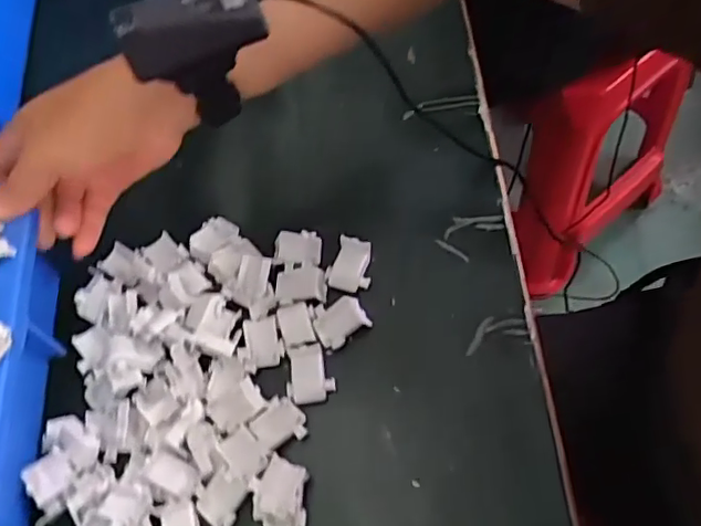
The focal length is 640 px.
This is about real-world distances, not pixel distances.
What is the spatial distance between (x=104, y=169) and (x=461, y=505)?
28.4 cm

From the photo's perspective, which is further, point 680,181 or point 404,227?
point 680,181

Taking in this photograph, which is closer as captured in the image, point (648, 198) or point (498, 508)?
point (498, 508)

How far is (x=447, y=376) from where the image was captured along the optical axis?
0.393 m

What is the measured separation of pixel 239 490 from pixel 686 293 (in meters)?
0.370

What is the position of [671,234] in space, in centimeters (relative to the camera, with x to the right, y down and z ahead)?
(65.4, -5.7, 131.3)

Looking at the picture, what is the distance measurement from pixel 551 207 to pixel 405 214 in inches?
26.00

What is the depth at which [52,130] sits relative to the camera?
0.360 metres

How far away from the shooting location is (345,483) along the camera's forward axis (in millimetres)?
371

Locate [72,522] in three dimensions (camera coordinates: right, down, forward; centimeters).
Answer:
(-15.8, 14.8, 36.7)

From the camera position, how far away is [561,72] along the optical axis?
0.830 metres

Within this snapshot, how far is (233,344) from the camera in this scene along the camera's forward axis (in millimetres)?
403

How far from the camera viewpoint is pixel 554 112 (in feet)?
2.923

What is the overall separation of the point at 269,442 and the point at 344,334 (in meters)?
0.080

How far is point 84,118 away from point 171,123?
0.047 m

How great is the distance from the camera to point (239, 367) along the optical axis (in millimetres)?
406

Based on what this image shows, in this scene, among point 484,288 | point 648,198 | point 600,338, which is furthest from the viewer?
point 648,198

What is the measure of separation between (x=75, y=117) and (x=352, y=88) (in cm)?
21.7

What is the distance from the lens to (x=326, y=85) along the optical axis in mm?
497

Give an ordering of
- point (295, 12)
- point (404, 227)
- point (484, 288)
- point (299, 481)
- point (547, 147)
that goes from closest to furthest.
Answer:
1. point (295, 12)
2. point (299, 481)
3. point (484, 288)
4. point (404, 227)
5. point (547, 147)

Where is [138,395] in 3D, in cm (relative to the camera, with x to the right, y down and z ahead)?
(-13.1, 8.2, 39.9)

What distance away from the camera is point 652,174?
1.169 meters
